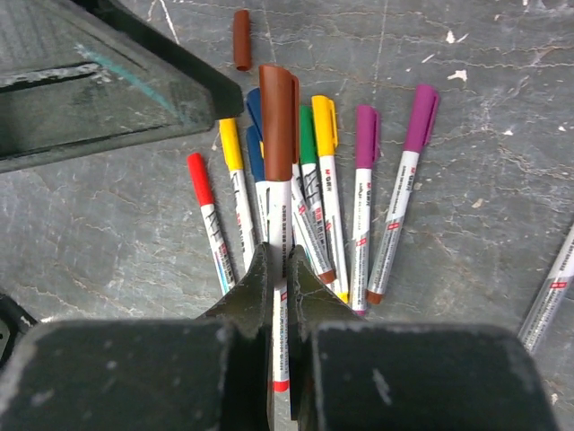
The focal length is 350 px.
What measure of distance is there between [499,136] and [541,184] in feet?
0.118

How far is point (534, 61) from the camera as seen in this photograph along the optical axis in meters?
0.202

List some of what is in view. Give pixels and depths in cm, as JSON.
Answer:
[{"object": "brown-capped pen", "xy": [280, 215], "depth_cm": 13.6}, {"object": "loose brown cap", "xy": [242, 39], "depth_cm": 25.6}]

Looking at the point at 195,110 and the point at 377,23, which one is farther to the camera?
the point at 377,23

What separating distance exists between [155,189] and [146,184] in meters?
0.011

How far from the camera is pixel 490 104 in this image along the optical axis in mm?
209

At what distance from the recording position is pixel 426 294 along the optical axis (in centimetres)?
22.1

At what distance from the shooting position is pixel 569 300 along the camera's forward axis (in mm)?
196

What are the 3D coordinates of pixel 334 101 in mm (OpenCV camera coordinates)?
(33, -79, 243)

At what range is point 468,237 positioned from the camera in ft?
0.700

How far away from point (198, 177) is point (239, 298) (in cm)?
19.5

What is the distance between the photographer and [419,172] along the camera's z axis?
223 mm

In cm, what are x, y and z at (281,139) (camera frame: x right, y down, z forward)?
(-0.2, -2.8, 12.8)

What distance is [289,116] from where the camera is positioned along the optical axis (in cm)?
12.7

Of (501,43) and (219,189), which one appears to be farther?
(219,189)

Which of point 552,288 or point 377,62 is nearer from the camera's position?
point 552,288

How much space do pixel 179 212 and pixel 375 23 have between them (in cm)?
20.1

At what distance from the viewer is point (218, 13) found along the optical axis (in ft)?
0.903
